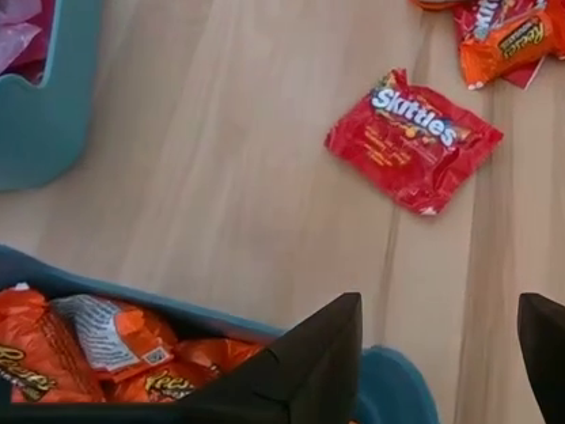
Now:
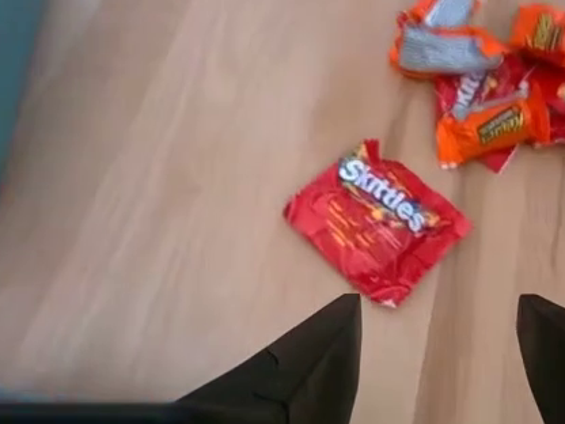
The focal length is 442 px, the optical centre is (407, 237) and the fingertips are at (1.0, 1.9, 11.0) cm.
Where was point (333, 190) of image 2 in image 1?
[368, 117]
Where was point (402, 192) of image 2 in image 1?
[432, 111]
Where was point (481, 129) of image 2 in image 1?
[502, 44]
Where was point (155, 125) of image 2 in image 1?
[204, 84]
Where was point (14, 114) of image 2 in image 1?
[90, 86]
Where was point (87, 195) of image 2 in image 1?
[156, 146]
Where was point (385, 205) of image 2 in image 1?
[417, 124]
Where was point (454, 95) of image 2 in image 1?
[473, 19]
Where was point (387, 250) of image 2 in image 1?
[423, 165]
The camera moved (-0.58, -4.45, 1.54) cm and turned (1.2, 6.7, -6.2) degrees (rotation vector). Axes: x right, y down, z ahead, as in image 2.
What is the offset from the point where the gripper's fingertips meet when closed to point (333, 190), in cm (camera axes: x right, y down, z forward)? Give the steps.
Same point in image 1: (368, 117)
Lens distortion: small
Without the rotation = (368, 117) rotated by (-1.2, -6.7, 6.2) degrees = (329, 119)
Shift in y = 119 - 190 = -71 px
Pixels from centre = 119 - 237 = -118 px
Depth = (focal length * move down - pixels from centre * move ahead) / shift = (442 * (-4.45) - (-118) * 1.54) / (-71) = (-1966.9 - (-181.72)) / (-71) = -1785.18 / (-71) = 25.1 cm
Right of the camera = (x - centre x) * depth / focal length = (333 - 407) * 25.1 / 442 = -4.2 cm
Down from the camera = (y - centre y) * depth / focal length = (190 - 237) * 25.1 / 442 = -2.7 cm
From the fingertips = (right, down, depth) - fingertips = (-4.2, -2.7, 25.1) - (1.0, 1.9, 11.0) = (-5.2, -4.6, 14.1) cm
Between the fingers? no
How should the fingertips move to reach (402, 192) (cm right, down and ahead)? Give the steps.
Same point in image 1: (432, 111)
Lens distortion: small
Without the rotation = (432, 111) rotated by (-1.2, -6.7, 6.2) degrees = (393, 122)
Shift in y = 122 - 192 = -70 px
Pixels from centre = 122 - 237 = -115 px
Depth = (focal length * move down - pixels from centre * move ahead) / shift = (442 * (-4.45) - (-115) * 1.54) / (-70) = (-1966.9 - (-177.1)) / (-70) = -1789.8 / (-70) = 25.6 cm
Right of the camera = (x - centre x) * depth / focal length = (402 - 407) * 25.6 / 442 = -0.3 cm
Down from the camera = (y - centre y) * depth / focal length = (192 - 237) * 25.6 / 442 = -2.6 cm
From the fingertips = (right, down, depth) - fingertips = (-0.3, -2.6, 25.6) - (1.0, 1.9, 11.0) = (-1.3, -4.5, 14.6) cm
Between the fingers? no
